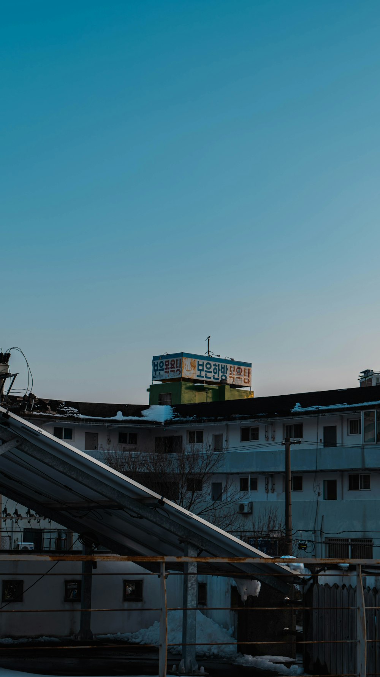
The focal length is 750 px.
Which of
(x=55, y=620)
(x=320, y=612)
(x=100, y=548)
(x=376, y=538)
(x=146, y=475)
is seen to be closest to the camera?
(x=320, y=612)

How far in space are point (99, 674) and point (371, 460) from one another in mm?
32029

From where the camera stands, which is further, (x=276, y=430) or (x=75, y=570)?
(x=276, y=430)

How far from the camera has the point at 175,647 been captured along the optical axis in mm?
20344

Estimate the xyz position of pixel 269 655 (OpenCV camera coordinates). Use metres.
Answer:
(1.97, 7.87, 18.59)

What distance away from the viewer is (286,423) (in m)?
52.6

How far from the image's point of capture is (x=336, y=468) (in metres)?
46.9

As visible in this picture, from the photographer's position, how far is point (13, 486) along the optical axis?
1969 cm

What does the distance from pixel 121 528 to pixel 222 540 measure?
11.1 ft

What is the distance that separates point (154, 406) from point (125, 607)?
37888mm

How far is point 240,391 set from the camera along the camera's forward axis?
262 feet

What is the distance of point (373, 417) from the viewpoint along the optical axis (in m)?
47.3

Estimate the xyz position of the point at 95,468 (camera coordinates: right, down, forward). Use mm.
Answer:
(-1808, 2495, 14320)

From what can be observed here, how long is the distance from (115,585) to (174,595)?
1.85 metres

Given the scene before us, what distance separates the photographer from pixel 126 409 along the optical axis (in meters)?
59.4

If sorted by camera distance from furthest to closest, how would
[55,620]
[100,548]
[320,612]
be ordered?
[100,548] > [55,620] > [320,612]

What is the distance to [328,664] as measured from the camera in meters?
14.8

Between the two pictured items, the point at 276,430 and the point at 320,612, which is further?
the point at 276,430

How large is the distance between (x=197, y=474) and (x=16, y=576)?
2975 cm

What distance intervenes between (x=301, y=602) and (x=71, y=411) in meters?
41.7

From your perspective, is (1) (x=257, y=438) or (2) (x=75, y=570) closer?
(2) (x=75, y=570)

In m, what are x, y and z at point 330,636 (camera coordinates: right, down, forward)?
(2.75, 5.83, 14.62)

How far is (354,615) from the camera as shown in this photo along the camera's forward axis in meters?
13.9
